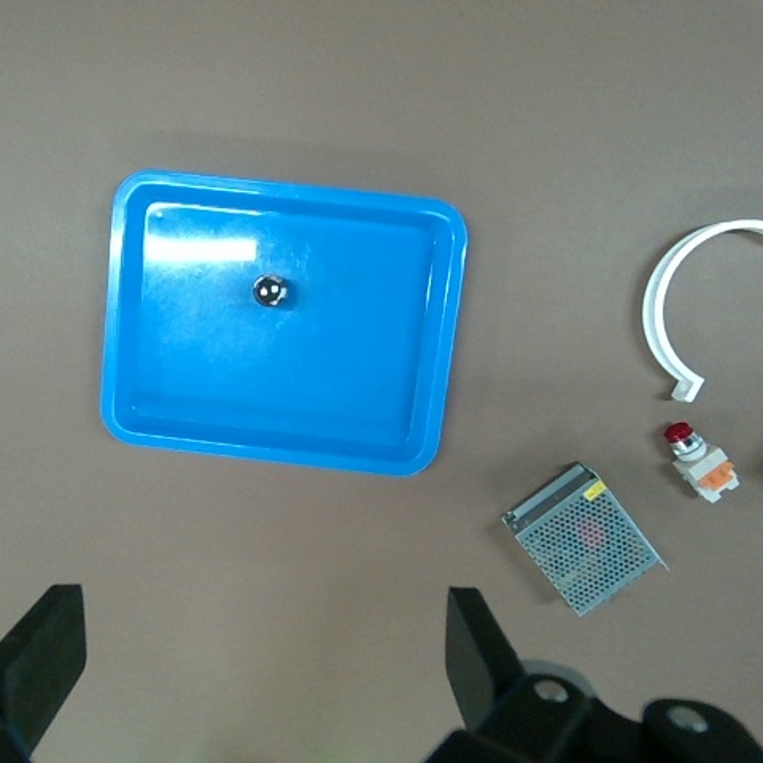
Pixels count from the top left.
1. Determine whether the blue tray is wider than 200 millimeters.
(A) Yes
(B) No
A
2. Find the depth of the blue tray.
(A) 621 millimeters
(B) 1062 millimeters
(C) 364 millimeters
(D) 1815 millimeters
A
